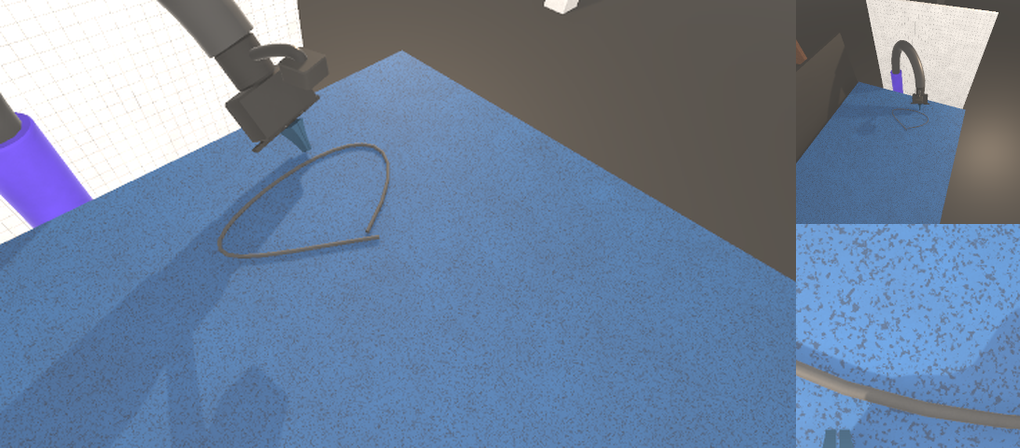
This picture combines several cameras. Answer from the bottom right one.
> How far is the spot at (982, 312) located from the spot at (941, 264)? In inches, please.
0.9 inches
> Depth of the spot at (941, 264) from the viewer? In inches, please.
5.2 inches
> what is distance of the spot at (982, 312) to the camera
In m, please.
0.133 meters
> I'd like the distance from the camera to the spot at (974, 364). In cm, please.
13.1 centimeters
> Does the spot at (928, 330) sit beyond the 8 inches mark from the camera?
nope
